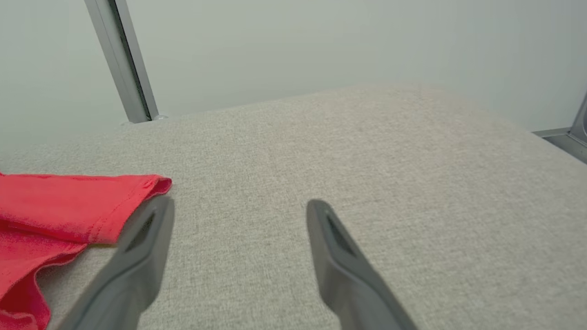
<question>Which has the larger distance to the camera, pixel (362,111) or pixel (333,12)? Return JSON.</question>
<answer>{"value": "pixel (333,12)"}</answer>
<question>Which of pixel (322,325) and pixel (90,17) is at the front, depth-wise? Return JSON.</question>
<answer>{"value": "pixel (322,325)"}</answer>
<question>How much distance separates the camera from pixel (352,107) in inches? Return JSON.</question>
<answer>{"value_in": 14.8}</answer>
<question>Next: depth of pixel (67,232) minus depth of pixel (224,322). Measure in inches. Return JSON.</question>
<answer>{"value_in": 1.2}</answer>
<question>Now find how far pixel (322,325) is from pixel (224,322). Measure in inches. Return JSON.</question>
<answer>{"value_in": 1.9}</answer>
